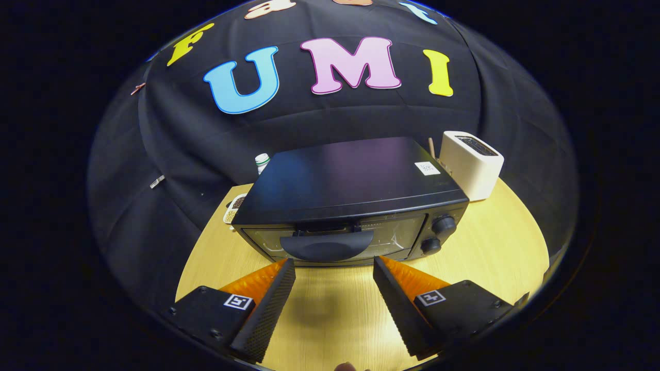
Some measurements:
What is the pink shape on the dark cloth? The letter M
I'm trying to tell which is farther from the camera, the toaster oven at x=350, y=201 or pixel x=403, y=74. Pixel x=403, y=74.
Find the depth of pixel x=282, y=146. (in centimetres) 69.8 cm.
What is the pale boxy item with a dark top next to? It is next to the black toaster oven.
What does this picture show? A fisheye view from a gripper shows a black toaster oven on a wooden table, with colourful letters on a black cloth behind it.
